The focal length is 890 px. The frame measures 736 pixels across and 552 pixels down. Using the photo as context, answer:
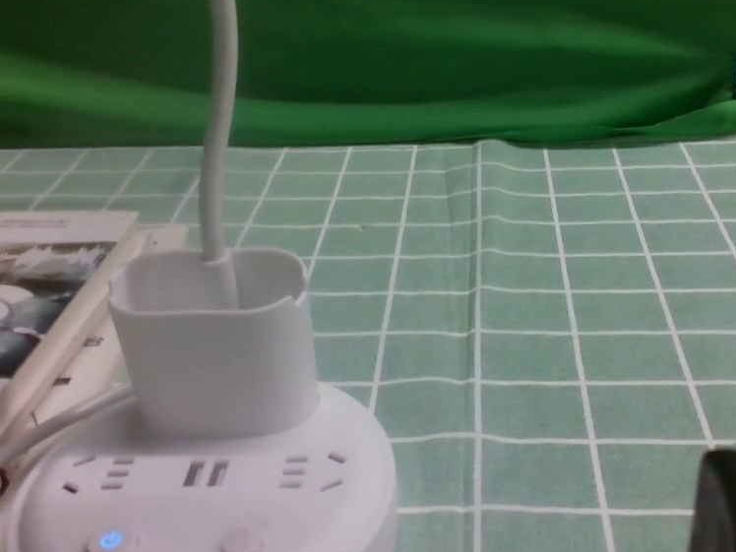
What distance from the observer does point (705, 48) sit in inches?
25.12

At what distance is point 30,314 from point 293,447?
16.9cm

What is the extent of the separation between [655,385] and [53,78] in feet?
1.701

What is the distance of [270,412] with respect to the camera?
1.112 ft

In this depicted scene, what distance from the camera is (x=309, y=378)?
344 millimetres

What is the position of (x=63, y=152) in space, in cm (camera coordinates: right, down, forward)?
(-23.1, -9.5, 71.5)

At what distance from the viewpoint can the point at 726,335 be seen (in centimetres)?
42.9

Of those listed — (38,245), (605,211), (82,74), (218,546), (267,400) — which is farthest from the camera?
(82,74)

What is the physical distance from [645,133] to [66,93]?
437 millimetres

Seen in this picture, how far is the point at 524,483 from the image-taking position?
353 mm

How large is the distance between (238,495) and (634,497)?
0.151 meters

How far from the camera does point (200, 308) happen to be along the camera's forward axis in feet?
1.100

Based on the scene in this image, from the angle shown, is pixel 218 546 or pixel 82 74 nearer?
pixel 218 546

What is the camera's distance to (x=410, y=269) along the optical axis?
1.666ft

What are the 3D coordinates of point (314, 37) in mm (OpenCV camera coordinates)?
(-39, -177, 672)

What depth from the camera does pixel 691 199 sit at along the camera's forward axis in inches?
21.92

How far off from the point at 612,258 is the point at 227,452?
0.264 metres

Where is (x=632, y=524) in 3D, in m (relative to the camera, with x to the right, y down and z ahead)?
(0.100, 0.094, 0.330)

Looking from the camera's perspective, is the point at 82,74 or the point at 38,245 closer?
the point at 38,245

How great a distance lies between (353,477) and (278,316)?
2.50 inches

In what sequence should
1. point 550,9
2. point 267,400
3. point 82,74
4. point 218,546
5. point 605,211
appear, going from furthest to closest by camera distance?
1. point 82,74
2. point 550,9
3. point 605,211
4. point 267,400
5. point 218,546

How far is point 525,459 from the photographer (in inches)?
14.39

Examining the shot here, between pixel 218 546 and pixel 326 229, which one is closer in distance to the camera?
pixel 218 546
